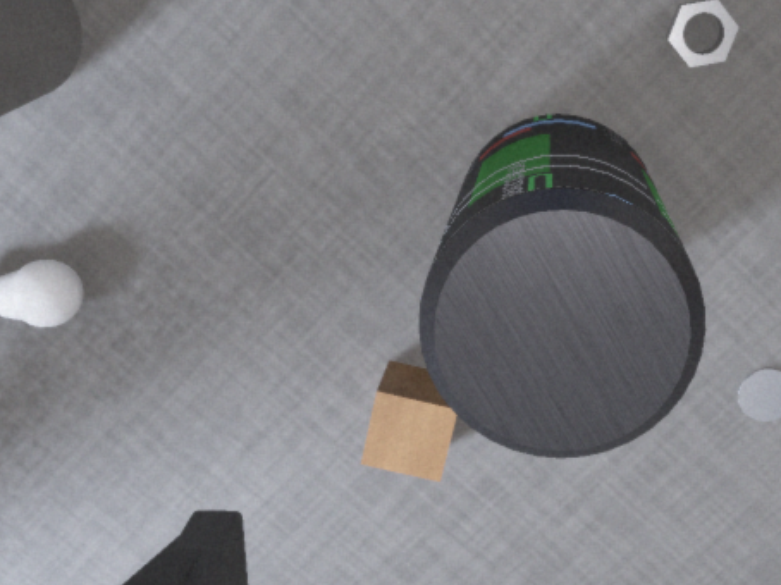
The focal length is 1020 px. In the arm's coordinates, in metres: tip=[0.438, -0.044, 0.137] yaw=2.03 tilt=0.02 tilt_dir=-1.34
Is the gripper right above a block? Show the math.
Block: at (408, 424)
Going straight down, the gripper lands at: (532, 351)
Gap right in the image ≈ -0.043 m
Gap up in the image ≈ -0.064 m
Image right, in the arm's axes = (cos(yaw), sin(yaw)) = (cos(2.03), sin(2.03)) = (-0.443, 0.896)
Image up, in the arm's axes = (-sin(yaw), cos(yaw)) = (-0.896, -0.443)
Move = gap right × image right + gap up × image up = -0.043 × (-0.443, 0.896) + (-0.064) × (-0.896, -0.443) = (0.076, -0.010) m
New position = tip + move = (0.438, -0.044) + (0.076, -0.010) = (0.514, -0.054) m
Distance to move = √(0.076² + (-0.010)²) = 0.077 m
Lined up (within 0.02 m)? 0.077 ≥ 0.02, so no
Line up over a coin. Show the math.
Coin: at (766, 394)
Going straight down, the gripper lands at: (532, 351)
Gap right in the image ≈ 0.082 m
Gap up in the image ≈ -0.062 m
Image right, in the arm's axes = (cos(yaw), sin(yaw)) = (cos(2.03), sin(2.03)) = (-0.443, 0.896)
Image up, in the arm's axes = (-sin(yaw), cos(yaw)) = (-0.896, -0.443)
Move = gap right × image right + gap up × image up = 0.082 × (-0.443, 0.896) + (-0.062) × (-0.896, -0.443) = (0.019, 0.101) m
New position = tip + move = (0.438, -0.044) + (0.019, 0.101) = (0.457, 0.057) m
Distance to move = √(0.019² + 0.101²) = 0.103 m
Lined up before moving (within 0.02 m)? 0.103 ≥ 0.02, so no
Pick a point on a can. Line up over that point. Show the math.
Can: at (561, 295)
Going straight down, the gripper lands at: (532, 351)
Gap right in the image ≈ 0.006 m
Gap up in the image ≈ 0.014 m
Image right, in the arm's axes = (cos(yaw), sin(yaw)) = (cos(2.03), sin(2.03)) = (-0.443, 0.896)
Image up, in the arm's axes = (-sin(yaw), cos(yaw)) = (-0.896, -0.443)
Move = gap right × image right + gap up × image up = 0.006 × (-0.443, 0.896) + 0.014 × (-0.896, -0.443) = (-0.015, -0.001) m
New position = tip + move = (0.438, -0.044) + (-0.015, -0.001) = (0.423, -0.045) m
Distance to move = √((-0.015)² + (-0.001)²) = 0.015 m
Lined up before moving (within 0.02 m)? 0.015 < 0.02, so yes
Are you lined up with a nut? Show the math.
Nut: at (718, 47)
Going straight down, the gripper lands at: (532, 351)
Gap right in the image ≈ 0.056 m
Gap up in the image ≈ 0.059 m
Image right, in the arm's axes = (cos(yaw), sin(yaw)) = (cos(2.03), sin(2.03)) = (-0.443, 0.896)
Image up, in the arm's axes = (-sin(yaw), cos(yaw)) = (-0.896, -0.443)
Move = gap right × image right + gap up × image up = 0.056 × (-0.443, 0.896) + 0.059 × (-0.896, -0.443) = (-0.078, 0.024) m
New position = tip + move = (0.438, -0.044) + (-0.078, 0.024) = (0.360, -0.020) m
Distance to move = √((-0.078)² + 0.024²) = 0.082 m
Lined up (within 0.02 m)? 0.082 ≥ 0.02, so no
